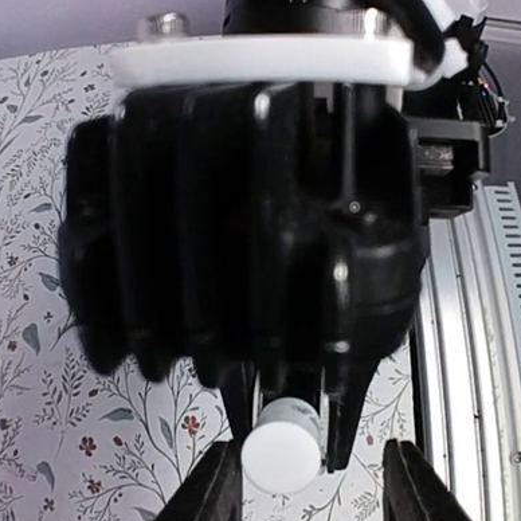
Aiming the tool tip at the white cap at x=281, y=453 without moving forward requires 0.2 inches to the left and 0.5 inches up.
